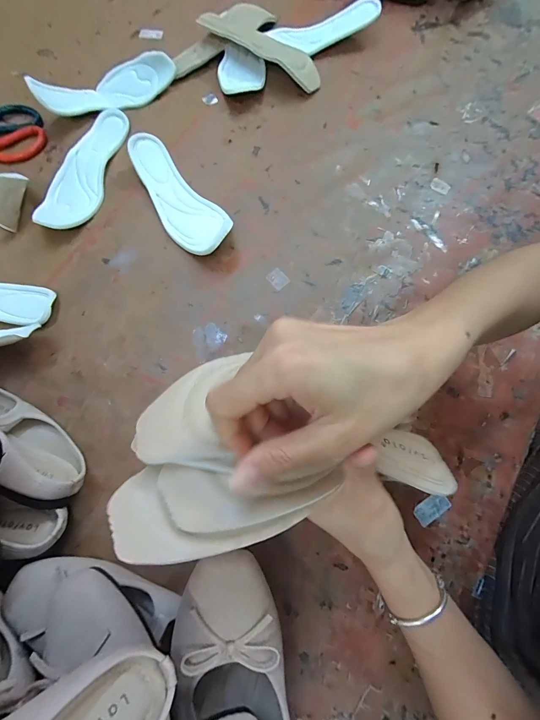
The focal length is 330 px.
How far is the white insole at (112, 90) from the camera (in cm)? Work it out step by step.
Edges: (36, 99), (176, 72)
Real size ≈ 22.1 cm
Size in the image = √((176 − 36)² + (99 − 72)²) = 143 px
Depth = focal length × real size ÷ size in the image = 330 × 22.1 ÷ 143 = 51.0 cm
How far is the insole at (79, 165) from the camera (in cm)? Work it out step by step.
Edges: (123, 112), (55, 230)
Real size ≈ 19.5 cm
Size in the image = √((123 − 55)² + (230 − 112)²) = 136 px
Depth = focal length × real size ÷ size in the image = 330 × 19.5 ÷ 136 = 47.3 cm
